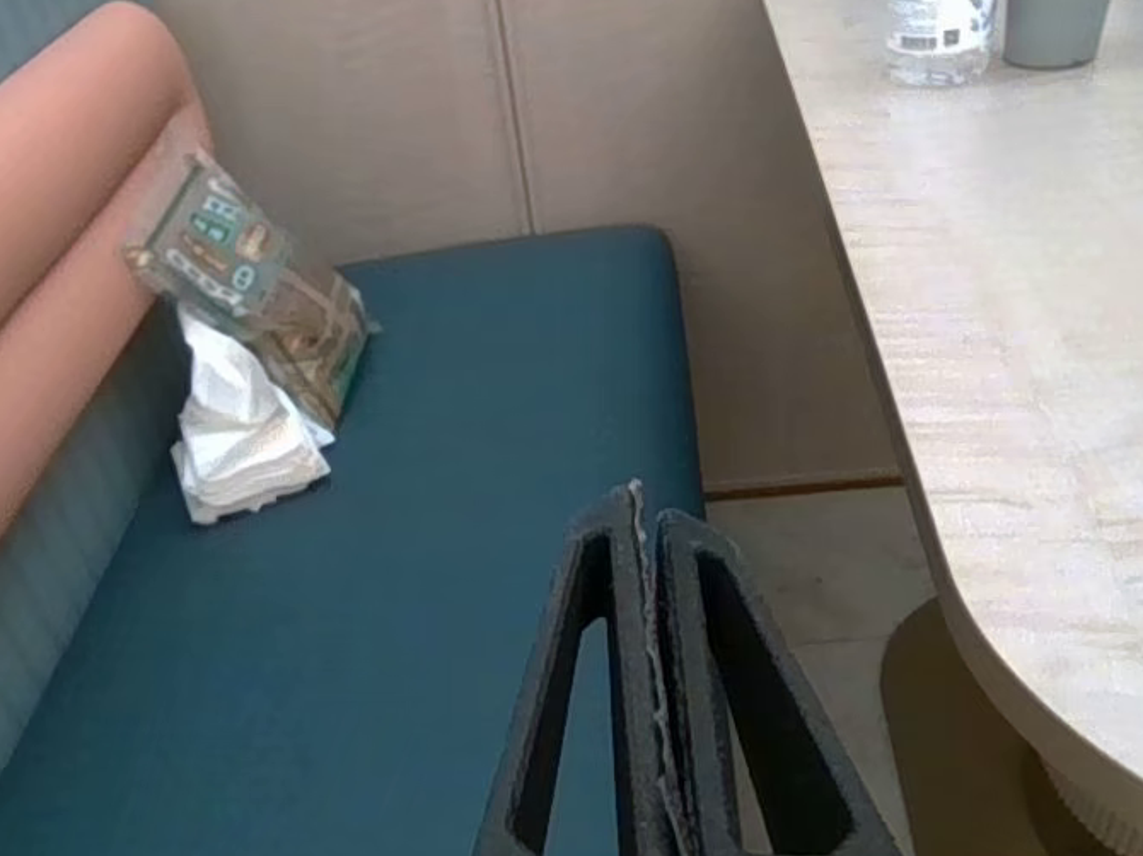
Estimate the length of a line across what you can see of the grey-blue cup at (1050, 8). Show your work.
Physical size ≈ 6.4 cm
Endpoints: (1006, 7), (1107, 10)
Size in pixels = √((1107 − 1006)² + (10 − 7)²) = 101 px
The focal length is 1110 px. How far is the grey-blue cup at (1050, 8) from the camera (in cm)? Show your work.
Depth = focal length × physical size / size in pixels = 1110 × 6.4 / 101 = 70.3 cm
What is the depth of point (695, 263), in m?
1.46
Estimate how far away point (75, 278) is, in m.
0.89
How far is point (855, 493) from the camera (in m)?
1.66
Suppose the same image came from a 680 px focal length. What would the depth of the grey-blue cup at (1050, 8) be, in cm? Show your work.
Depth = focal length × physical size / size in pixels = 680 × 6.4 / 101 = 43.1 cm
